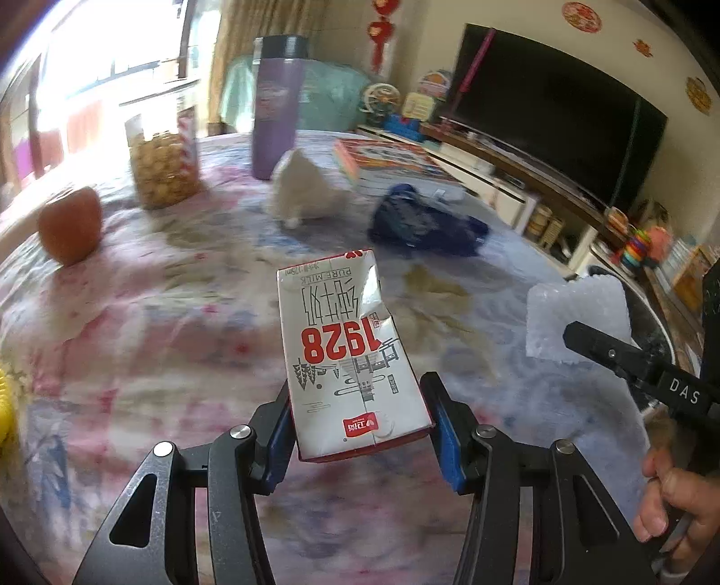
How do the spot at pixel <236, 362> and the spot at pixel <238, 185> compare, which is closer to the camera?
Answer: spot at pixel <236, 362>
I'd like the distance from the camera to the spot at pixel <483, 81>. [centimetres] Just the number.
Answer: 100.7
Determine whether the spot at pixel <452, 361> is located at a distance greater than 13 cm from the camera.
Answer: yes
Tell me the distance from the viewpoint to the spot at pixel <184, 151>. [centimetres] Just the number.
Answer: 23.5
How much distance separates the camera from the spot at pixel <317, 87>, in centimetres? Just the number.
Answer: 121.1
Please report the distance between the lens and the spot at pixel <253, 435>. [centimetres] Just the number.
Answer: 7.5
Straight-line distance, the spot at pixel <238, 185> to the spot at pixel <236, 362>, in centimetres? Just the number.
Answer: 25.8
